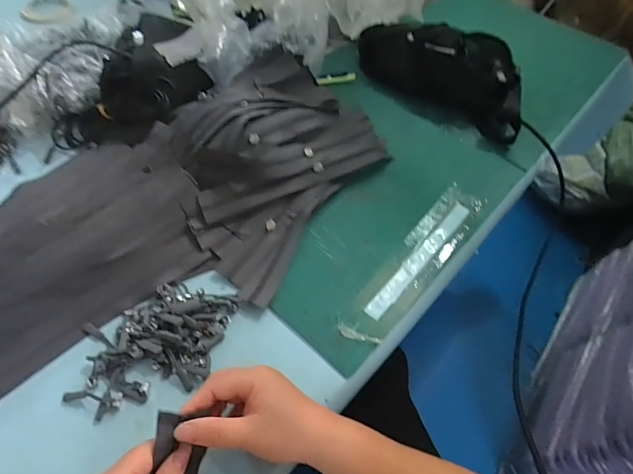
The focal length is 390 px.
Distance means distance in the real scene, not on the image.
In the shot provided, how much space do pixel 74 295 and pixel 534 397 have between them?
1111 millimetres

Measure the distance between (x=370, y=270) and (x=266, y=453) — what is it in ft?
0.751

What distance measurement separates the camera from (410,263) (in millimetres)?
469

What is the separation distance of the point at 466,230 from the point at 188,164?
36.7 centimetres

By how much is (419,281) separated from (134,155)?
1.293 feet

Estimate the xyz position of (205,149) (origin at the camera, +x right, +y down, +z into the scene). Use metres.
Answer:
(-0.139, -0.110, 0.486)

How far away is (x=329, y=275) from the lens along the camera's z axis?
1.504 ft

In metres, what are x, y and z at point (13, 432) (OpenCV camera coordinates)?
(-0.276, 0.178, 0.351)

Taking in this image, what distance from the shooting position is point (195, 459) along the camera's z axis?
309 mm

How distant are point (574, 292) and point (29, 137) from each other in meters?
1.436

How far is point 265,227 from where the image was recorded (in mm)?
482

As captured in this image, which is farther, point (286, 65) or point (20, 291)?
point (286, 65)

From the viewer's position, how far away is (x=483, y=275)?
130.4 centimetres

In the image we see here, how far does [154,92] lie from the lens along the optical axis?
541 millimetres

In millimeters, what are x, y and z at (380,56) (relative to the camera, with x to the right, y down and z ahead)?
(110, -310, 663)

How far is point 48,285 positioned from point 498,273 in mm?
1259

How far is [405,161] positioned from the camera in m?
0.584

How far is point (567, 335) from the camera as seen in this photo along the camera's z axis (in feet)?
3.647

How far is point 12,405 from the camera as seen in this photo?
0.364 m

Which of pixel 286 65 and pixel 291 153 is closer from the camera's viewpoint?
pixel 291 153

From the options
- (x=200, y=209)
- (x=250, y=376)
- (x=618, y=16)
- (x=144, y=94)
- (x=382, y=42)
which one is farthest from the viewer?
(x=618, y=16)

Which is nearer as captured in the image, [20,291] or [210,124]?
[20,291]

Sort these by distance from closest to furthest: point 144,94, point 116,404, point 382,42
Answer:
1. point 116,404
2. point 144,94
3. point 382,42
